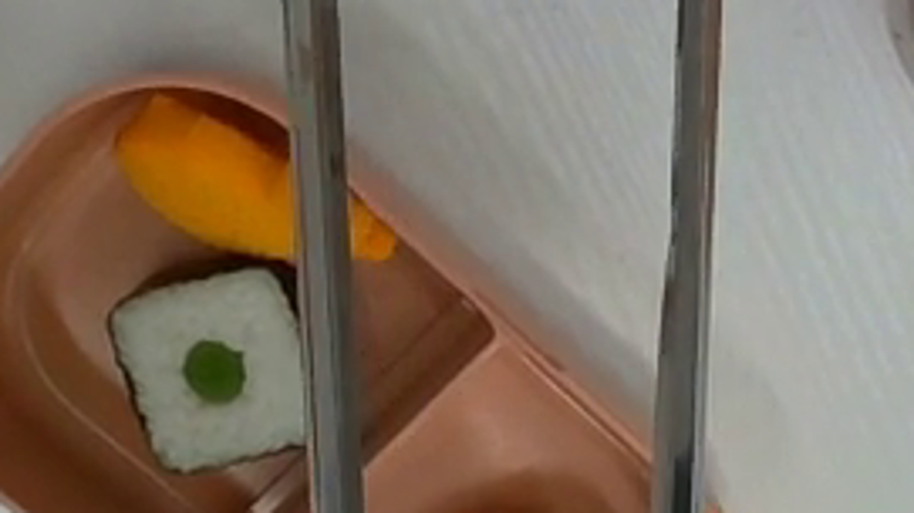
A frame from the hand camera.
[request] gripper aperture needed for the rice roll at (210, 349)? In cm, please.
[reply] 3.7 centimetres.
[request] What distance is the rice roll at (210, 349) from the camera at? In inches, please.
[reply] 11.1 inches.
